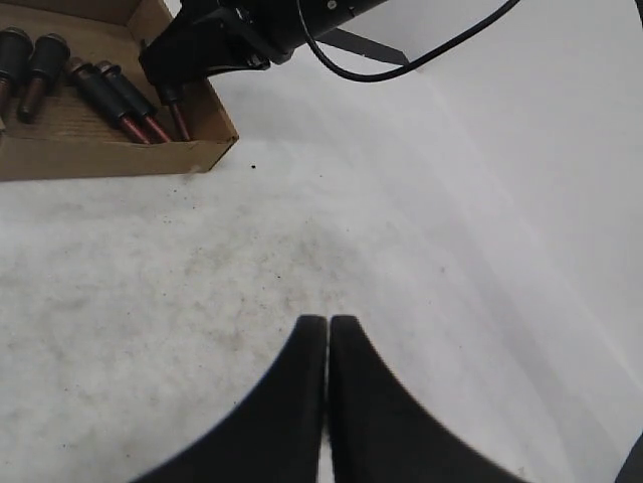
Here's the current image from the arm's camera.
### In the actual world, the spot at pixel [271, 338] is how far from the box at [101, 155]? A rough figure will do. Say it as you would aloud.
fifteen centimetres

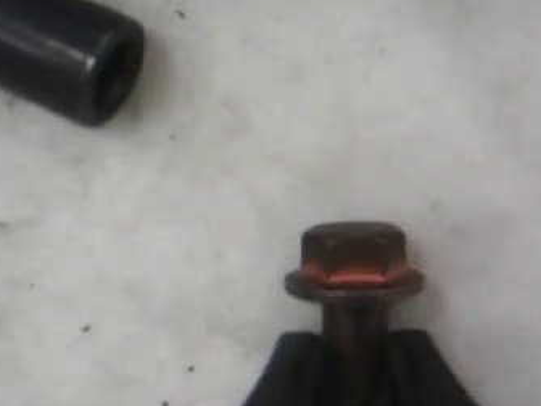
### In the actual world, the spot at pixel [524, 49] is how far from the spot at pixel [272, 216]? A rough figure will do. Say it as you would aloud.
five centimetres

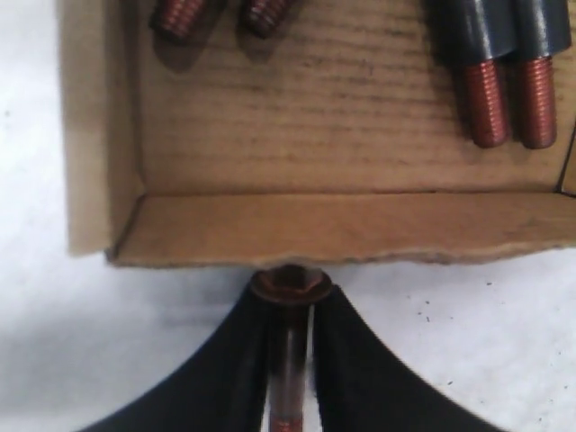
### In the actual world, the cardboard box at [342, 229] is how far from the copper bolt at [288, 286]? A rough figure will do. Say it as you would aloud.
two centimetres

